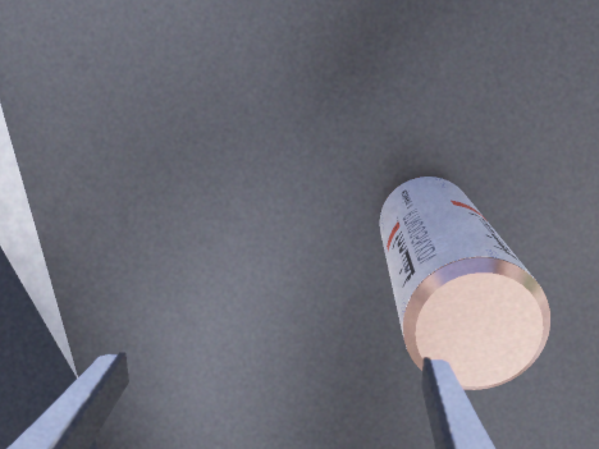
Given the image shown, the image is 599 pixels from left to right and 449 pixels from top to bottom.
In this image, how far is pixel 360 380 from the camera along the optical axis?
36.4 centimetres

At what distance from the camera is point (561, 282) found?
33.5 centimetres

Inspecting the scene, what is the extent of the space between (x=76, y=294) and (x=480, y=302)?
0.26 meters

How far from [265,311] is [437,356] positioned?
0.16 m

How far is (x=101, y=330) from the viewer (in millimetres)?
364

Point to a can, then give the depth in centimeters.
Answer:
(460, 285), 19.7 centimeters

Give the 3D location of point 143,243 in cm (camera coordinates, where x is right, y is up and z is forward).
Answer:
(-9.2, -1.1, 34.5)

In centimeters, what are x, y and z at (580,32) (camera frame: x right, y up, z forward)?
(14.7, 10.1, 29.2)

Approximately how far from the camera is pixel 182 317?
35.8 cm

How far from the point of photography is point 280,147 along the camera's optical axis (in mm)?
322

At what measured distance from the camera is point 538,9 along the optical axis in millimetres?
290

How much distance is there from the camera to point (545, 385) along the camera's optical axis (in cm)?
35.7

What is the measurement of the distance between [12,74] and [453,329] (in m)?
0.27

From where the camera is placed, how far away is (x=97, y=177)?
0.33m

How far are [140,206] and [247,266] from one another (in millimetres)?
71
